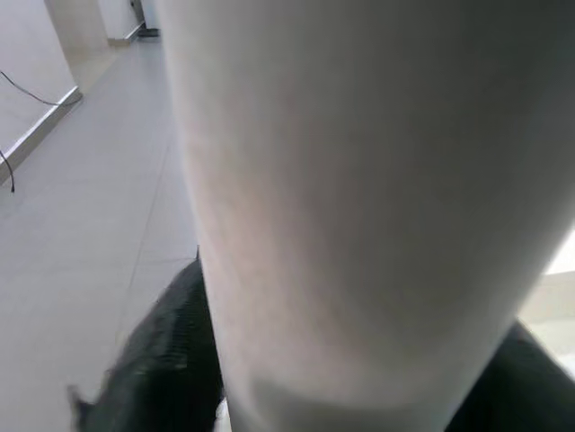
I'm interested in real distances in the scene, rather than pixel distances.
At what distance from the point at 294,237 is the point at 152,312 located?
35 millimetres

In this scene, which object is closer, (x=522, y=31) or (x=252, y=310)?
(x=522, y=31)

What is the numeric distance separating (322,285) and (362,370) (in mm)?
19

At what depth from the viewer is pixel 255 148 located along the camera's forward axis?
47mm

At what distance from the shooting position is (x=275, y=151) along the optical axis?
4.6 cm

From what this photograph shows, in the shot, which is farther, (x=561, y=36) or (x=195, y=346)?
(x=195, y=346)

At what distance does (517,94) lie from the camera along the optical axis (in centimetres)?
4.0

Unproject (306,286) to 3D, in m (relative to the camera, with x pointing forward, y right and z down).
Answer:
(0.055, 0.003, 0.010)

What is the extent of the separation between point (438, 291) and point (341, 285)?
1.4 cm

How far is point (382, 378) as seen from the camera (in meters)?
0.064

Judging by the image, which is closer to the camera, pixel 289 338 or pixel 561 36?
pixel 561 36

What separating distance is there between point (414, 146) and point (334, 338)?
0.110 ft

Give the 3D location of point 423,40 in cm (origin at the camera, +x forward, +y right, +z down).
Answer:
(3.8, 1.4, -1.9)

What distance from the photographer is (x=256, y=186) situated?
49mm

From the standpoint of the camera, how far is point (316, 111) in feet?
0.142

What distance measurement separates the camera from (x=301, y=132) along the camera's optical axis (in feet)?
0.146

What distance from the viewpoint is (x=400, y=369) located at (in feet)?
0.205

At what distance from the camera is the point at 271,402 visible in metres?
0.065

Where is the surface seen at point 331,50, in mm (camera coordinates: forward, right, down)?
(40, 5, -19)
